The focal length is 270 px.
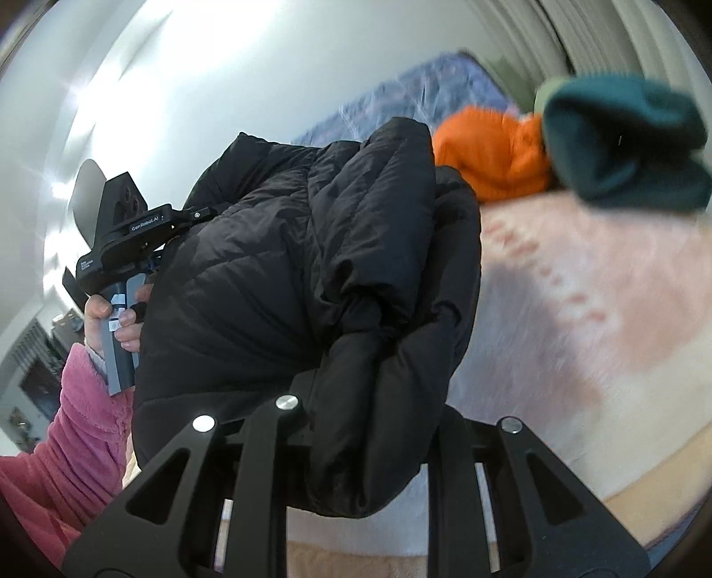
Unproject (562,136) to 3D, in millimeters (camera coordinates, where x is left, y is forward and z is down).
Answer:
(-207, 190, -148)

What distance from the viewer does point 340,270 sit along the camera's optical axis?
0.091 m

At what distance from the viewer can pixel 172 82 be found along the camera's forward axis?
3.276ft

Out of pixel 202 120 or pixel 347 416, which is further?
pixel 202 120

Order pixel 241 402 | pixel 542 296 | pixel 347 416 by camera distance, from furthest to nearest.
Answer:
pixel 542 296 > pixel 241 402 > pixel 347 416

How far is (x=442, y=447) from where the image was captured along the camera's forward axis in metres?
0.060

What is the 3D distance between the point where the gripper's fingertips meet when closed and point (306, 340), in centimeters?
2.8

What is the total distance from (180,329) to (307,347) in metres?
0.077

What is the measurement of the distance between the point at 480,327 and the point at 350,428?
13.4 cm

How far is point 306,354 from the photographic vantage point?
132 mm

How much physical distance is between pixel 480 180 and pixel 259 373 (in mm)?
347

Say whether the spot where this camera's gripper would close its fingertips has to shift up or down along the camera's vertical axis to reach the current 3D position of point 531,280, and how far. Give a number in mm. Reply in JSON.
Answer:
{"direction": "up", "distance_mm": 37}

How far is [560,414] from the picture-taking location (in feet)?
0.311

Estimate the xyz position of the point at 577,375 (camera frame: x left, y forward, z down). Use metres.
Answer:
(-0.111, 0.100, 0.048)

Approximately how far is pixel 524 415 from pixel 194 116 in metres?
1.764

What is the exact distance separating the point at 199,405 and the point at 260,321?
0.200 ft

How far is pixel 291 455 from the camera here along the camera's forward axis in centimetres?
6.5

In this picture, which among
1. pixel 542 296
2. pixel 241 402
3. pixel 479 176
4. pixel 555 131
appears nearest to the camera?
pixel 241 402

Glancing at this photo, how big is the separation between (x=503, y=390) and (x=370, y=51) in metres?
1.405

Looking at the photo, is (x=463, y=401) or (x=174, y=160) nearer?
(x=463, y=401)

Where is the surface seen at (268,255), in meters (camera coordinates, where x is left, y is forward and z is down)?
(0.046, 0.134, -0.013)

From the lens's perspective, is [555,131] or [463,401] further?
[555,131]

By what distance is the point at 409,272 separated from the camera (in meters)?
0.090

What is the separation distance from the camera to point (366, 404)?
0.225ft

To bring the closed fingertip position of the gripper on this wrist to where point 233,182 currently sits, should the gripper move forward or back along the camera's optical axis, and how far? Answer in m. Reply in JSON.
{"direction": "forward", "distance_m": 0.094}

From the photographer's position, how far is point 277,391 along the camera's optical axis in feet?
0.410

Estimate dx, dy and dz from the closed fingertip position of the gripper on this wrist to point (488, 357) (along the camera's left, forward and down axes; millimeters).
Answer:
(-77, 18, 9)
